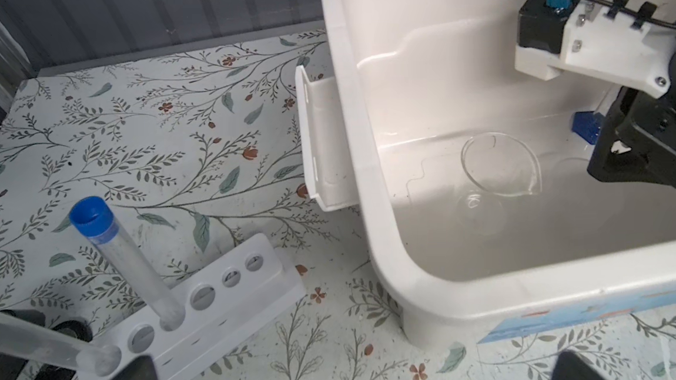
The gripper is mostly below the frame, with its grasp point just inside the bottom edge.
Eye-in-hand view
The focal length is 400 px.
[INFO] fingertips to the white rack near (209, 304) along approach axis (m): 0.150
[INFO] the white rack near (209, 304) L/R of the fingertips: left
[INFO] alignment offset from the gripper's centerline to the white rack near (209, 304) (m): 0.102 to the left, 0.136 down
